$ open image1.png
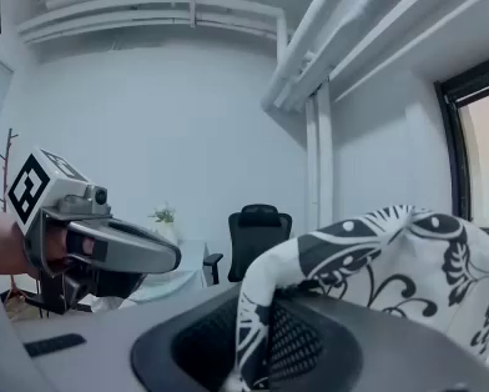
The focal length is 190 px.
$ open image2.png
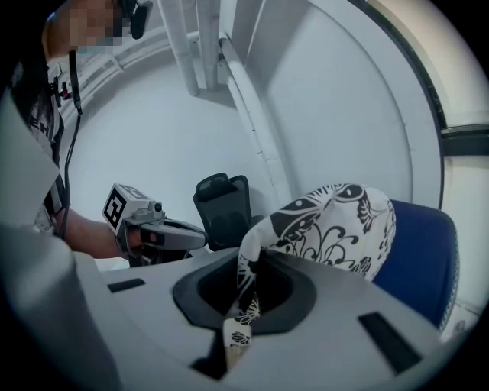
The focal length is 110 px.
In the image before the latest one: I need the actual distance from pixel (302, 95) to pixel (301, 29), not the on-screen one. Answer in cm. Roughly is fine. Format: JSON {"estimate_cm": 63}
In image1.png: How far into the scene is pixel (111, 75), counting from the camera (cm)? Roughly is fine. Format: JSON {"estimate_cm": 148}
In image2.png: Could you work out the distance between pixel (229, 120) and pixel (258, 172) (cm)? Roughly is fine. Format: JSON {"estimate_cm": 62}
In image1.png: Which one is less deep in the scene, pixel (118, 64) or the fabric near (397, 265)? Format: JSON {"estimate": "fabric near (397, 265)"}
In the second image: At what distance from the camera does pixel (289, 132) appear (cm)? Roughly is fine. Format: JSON {"estimate_cm": 69}
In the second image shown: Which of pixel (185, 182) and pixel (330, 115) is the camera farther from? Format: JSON {"estimate": "pixel (185, 182)"}
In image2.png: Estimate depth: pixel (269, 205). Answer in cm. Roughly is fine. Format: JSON {"estimate_cm": 121}
